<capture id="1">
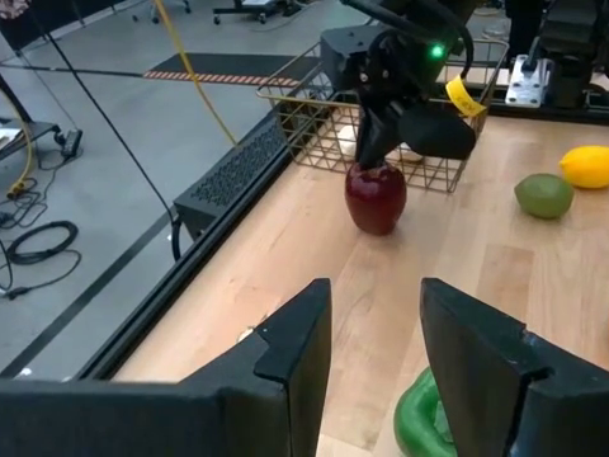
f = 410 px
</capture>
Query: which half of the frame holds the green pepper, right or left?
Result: right
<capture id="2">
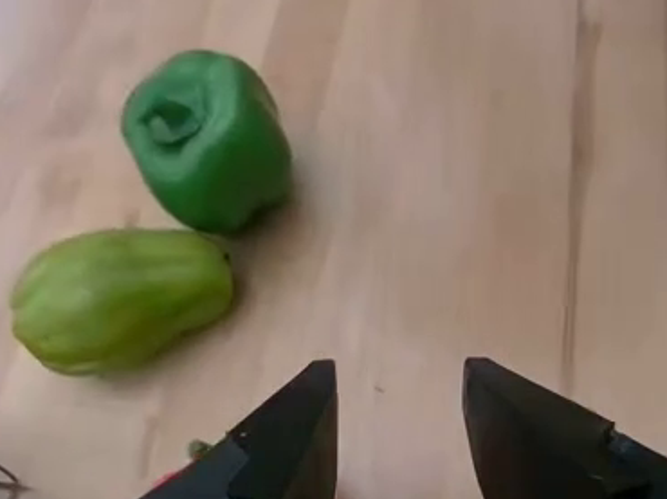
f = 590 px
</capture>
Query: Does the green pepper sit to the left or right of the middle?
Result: left
